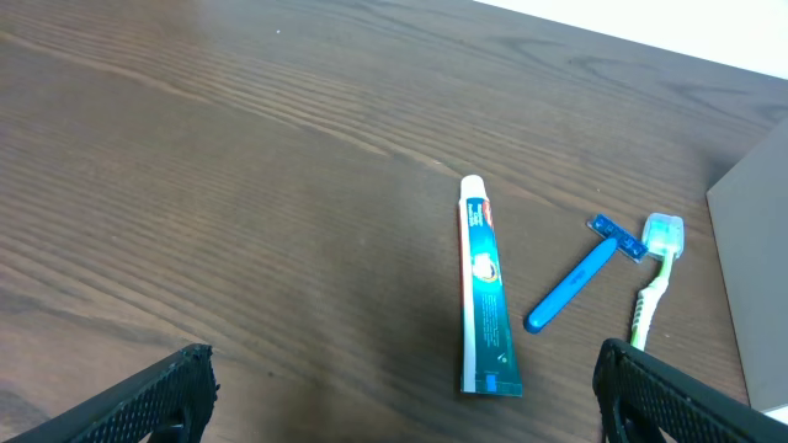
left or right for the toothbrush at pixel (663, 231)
right
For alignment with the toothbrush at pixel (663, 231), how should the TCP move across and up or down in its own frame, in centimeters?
19 cm to the right / 6 cm down
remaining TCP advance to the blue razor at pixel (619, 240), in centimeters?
17 cm
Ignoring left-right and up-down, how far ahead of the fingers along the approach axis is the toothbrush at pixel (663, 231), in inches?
7 in
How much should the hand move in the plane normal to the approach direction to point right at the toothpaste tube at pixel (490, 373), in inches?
2 in to the right / 4 in down
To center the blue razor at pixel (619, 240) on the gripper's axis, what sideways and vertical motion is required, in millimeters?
156 mm to the right / 61 mm down
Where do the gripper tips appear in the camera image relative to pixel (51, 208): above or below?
below
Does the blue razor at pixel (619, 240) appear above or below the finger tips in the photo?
above
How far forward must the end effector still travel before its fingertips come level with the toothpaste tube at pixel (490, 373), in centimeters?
8 cm
